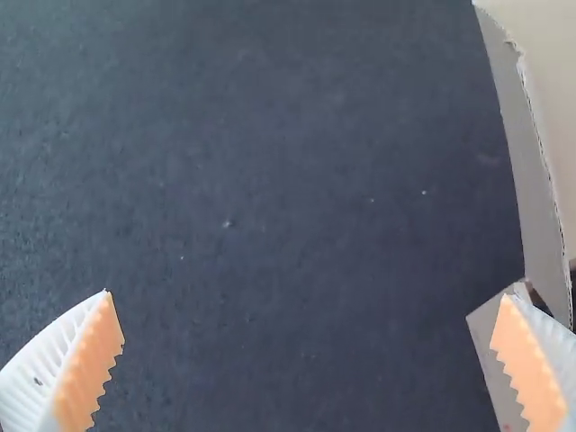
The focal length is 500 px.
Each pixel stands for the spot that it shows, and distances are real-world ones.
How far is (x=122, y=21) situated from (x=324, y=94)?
0.209 metres

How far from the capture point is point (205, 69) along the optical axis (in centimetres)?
36.4

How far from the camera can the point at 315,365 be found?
0.284 metres

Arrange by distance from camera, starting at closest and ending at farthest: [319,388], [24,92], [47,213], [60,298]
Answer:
[319,388] → [60,298] → [47,213] → [24,92]

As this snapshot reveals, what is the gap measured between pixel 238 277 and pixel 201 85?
0.154 meters

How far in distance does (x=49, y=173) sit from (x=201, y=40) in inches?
6.46

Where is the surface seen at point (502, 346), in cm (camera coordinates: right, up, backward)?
(5.1, -3.2, -12.0)

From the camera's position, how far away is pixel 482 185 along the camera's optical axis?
32.5 centimetres

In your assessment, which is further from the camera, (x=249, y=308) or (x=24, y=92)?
(x=24, y=92)

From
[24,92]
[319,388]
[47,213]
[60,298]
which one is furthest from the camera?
[24,92]

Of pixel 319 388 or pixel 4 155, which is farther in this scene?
pixel 4 155

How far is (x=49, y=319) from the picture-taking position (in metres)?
0.294

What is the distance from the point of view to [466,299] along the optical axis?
296 millimetres

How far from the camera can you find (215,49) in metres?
0.371

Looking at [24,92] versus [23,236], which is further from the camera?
[24,92]

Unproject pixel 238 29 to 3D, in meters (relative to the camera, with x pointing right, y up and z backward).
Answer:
(-0.060, 0.162, -0.379)

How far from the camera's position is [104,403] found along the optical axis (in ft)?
0.899

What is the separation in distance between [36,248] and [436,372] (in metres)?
0.288

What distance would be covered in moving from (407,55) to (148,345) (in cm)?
28.5

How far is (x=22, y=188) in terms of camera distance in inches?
13.02

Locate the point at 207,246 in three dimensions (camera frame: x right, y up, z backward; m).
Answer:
(-0.066, -0.014, -0.312)

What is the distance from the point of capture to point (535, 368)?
98 mm

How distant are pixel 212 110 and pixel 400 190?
14.6cm
